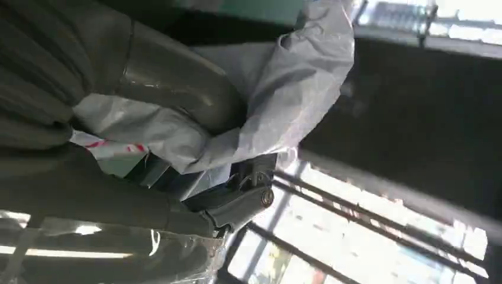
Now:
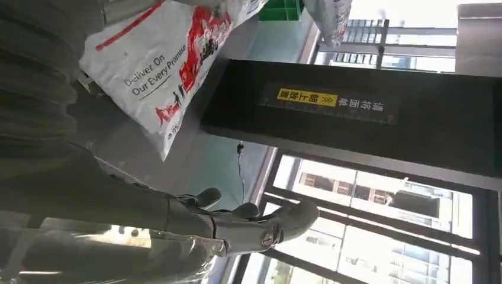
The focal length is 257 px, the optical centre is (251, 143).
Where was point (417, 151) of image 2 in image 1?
[377, 137]
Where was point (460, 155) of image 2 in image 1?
[438, 151]
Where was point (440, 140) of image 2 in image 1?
[413, 125]
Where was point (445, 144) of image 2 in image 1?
[420, 131]
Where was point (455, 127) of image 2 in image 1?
[442, 108]
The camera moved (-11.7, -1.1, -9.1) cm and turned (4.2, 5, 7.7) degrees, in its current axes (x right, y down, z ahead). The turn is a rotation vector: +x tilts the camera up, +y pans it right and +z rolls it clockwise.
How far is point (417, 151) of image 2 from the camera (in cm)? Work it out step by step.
Same point in image 1: (377, 137)
Lens distortion: small
Without the rotation = (377, 137) rotated by (-4.2, -5, -7.7) degrees = (350, 141)
Disparity in x = 350 - 417 = -67 px
Pixels from centre = 350 - 251 = 99 px
Depth = (focal length × move right - pixels from centre × move ahead) / disparity = (257 × (-11.7) - 99 × (-9.1)) / (-67) = (-3006.9 - (-900.9)) / (-67) = -2106 / (-67) = 31.4 cm
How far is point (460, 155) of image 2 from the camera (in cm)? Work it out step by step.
Same point in image 1: (438, 151)
Lens distortion: small
Without the rotation = (438, 151) rotated by (-4.2, -5, -7.7) degrees = (407, 147)
Disparity in x = 407 - 460 = -53 px
Pixels from centre = 407 - 251 = 156 px
Depth = (focal length × move right - pixels from centre × move ahead) / disparity = (257 × (-11.7) - 156 × (-9.1)) / (-53) = (-3006.9 - (-1419.6)) / (-53) = -1587.3 / (-53) = 29.9 cm
